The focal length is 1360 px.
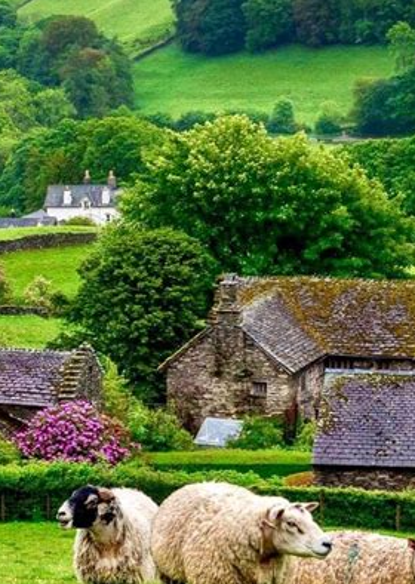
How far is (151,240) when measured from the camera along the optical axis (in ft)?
209

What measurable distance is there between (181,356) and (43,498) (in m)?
20.0

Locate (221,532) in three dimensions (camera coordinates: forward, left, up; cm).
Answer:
(1525, -16, -272)

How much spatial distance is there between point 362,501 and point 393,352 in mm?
22220

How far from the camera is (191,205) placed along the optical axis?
7109 centimetres

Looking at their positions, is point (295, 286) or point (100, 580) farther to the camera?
point (295, 286)

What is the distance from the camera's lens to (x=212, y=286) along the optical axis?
64627 millimetres

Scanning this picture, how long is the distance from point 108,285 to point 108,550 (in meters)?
46.1

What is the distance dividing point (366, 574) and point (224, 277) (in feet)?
132

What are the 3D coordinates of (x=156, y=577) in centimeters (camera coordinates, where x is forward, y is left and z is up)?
(1671, 63, -354)

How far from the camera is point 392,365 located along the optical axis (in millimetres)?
59279

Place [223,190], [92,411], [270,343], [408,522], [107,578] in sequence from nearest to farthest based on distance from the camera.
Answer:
[107,578] → [408,522] → [92,411] → [270,343] → [223,190]

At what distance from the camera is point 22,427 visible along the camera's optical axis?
51.0m

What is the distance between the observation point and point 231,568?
15078mm

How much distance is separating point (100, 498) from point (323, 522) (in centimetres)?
2233

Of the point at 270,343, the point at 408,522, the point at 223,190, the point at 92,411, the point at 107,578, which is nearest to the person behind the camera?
the point at 107,578

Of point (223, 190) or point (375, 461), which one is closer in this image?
point (375, 461)

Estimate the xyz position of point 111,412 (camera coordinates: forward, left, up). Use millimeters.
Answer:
(51530, 3643, -4604)

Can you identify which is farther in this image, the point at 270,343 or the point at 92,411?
the point at 270,343

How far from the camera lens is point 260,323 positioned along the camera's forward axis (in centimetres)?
5838

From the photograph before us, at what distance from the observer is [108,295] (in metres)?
61.6

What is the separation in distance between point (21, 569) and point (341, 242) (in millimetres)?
45709

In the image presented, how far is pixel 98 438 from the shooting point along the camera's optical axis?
46.0 metres
